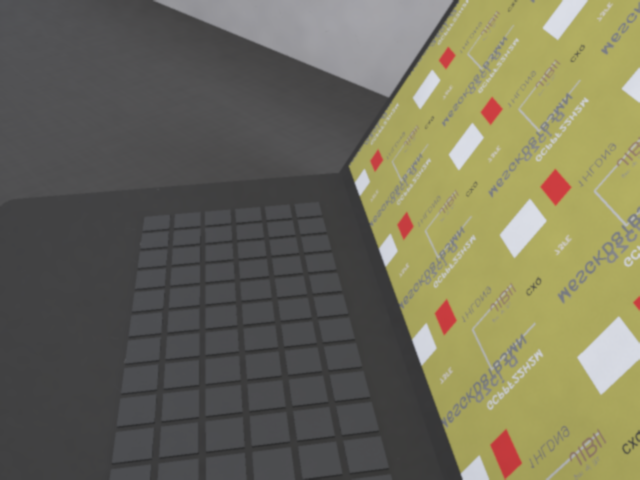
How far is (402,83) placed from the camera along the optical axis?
1.442ft

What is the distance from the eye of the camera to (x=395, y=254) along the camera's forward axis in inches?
14.43

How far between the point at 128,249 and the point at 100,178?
0.385ft

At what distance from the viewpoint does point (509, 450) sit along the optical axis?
0.245 metres

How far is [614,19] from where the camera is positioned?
0.281 metres

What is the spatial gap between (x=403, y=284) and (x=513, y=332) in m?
0.090

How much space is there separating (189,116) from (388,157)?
234 mm

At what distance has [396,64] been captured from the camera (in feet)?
1.929

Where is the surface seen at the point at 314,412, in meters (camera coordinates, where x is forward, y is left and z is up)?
(0.298, 0.002, -0.075)

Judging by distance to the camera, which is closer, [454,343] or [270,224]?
[454,343]

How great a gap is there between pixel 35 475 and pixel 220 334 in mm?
104

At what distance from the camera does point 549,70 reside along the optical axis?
0.307 m

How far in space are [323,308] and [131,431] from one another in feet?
0.374

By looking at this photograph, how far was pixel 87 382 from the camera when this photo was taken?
31.5 cm

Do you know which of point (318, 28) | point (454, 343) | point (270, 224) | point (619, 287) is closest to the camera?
point (619, 287)

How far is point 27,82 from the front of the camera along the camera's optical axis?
0.652m

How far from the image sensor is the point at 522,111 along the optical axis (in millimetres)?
313

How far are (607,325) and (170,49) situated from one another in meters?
0.604

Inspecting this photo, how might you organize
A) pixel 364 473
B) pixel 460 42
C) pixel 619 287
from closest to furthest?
pixel 619 287 → pixel 364 473 → pixel 460 42

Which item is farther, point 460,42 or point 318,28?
point 318,28

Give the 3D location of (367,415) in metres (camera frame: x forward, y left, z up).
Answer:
(0.296, -0.021, -0.076)

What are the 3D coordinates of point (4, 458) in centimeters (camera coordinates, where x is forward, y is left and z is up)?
(28.1, 13.0, -9.0)

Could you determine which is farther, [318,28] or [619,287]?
[318,28]
